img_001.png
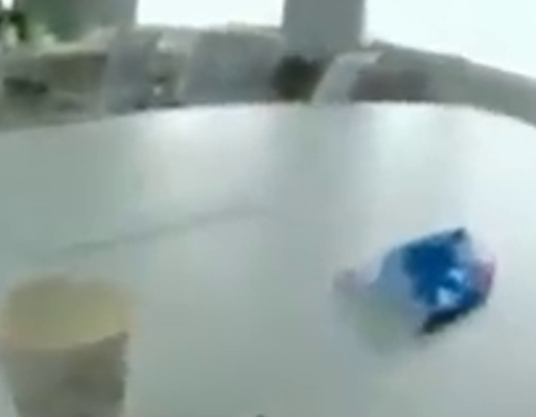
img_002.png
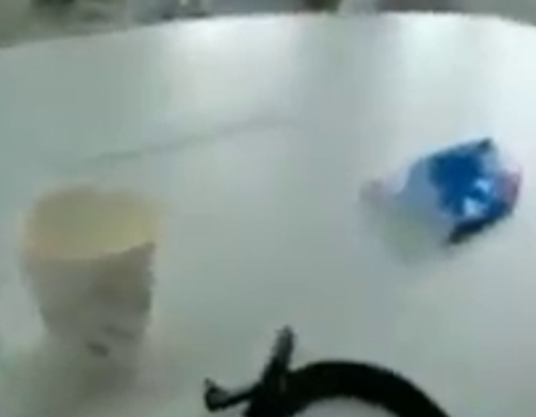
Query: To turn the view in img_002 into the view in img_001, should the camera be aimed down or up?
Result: up
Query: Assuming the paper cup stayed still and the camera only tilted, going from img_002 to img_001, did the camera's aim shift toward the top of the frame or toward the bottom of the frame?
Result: toward the top of the frame
